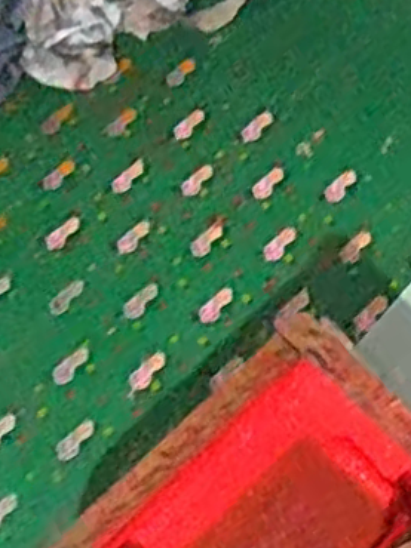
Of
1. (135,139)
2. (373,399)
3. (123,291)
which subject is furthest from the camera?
(135,139)

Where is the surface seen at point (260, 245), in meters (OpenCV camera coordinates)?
(0.047, -0.024, 0.712)

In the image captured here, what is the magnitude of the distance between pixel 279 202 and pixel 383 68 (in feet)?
0.584

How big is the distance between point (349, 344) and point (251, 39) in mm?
326

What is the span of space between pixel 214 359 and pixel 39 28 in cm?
38.2

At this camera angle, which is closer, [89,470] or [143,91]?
[89,470]

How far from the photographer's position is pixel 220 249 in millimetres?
714

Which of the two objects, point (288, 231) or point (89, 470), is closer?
point (89, 470)

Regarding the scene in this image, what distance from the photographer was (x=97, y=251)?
28.73 inches

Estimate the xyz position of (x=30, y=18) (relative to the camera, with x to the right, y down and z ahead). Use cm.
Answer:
(-16.4, -24.3, 84.0)

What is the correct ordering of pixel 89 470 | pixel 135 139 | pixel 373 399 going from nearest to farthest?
pixel 373 399 → pixel 89 470 → pixel 135 139

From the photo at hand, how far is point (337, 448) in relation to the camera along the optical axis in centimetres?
56.3

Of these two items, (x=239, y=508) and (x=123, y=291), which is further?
(x=123, y=291)

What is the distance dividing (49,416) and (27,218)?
7.45 inches

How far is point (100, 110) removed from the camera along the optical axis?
800 mm

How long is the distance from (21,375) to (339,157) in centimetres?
32.5

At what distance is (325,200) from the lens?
2.356 ft

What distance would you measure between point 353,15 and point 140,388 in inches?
16.75

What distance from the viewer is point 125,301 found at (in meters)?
0.700

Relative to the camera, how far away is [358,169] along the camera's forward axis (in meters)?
0.726

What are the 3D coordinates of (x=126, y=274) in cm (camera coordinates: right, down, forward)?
(-6.4, 0.1, 71.3)

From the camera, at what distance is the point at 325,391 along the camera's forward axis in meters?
0.573

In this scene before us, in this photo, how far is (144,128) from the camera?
785mm
